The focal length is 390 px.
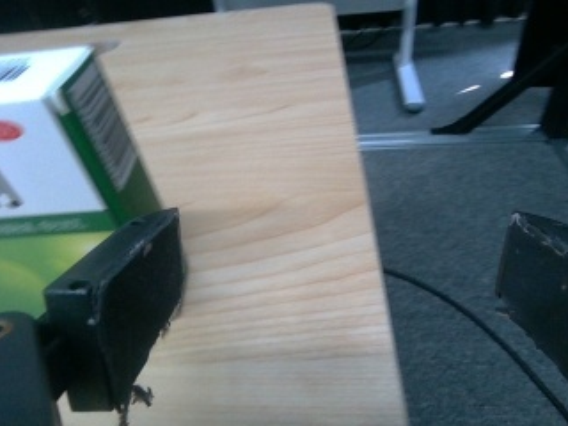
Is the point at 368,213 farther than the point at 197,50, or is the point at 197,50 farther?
the point at 197,50

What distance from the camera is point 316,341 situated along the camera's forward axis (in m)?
0.14

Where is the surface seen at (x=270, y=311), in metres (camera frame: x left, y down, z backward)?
(0.005, 0.037, -0.146)

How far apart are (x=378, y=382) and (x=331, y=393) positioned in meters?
0.02

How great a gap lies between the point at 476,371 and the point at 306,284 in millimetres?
718

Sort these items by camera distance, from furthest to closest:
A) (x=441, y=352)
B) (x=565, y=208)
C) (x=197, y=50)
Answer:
(x=565, y=208), (x=441, y=352), (x=197, y=50)

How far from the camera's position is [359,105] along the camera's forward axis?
1.48m

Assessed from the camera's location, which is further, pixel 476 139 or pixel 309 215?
pixel 476 139

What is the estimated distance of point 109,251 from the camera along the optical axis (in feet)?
0.24

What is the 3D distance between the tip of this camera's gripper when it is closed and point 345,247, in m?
0.06

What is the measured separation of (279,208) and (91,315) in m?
0.13

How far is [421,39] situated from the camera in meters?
1.90

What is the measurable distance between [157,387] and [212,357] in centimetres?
2.0

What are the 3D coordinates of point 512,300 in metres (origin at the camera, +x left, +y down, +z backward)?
(-0.051, 0.020, -0.084)

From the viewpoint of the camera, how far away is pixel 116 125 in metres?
0.11

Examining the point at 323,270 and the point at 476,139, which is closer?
the point at 323,270

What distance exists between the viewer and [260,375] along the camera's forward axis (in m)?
0.13

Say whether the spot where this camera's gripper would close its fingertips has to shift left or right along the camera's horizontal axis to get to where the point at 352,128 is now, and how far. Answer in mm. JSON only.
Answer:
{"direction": "right", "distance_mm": 28}

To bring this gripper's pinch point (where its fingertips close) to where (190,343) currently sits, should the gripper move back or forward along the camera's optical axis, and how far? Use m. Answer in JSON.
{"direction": "forward", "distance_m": 0.029}

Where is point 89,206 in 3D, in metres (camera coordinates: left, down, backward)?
(0.053, -0.002, -0.108)

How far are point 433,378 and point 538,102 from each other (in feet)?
3.82

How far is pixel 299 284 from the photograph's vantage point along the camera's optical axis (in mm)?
154

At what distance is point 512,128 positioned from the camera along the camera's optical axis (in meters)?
1.26

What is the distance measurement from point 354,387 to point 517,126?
1.42 m

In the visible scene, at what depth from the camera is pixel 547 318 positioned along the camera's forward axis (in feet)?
0.24

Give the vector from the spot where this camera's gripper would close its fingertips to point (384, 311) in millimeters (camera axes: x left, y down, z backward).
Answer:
(-23, 30, -28)

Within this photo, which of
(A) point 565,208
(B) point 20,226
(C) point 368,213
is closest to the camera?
(B) point 20,226
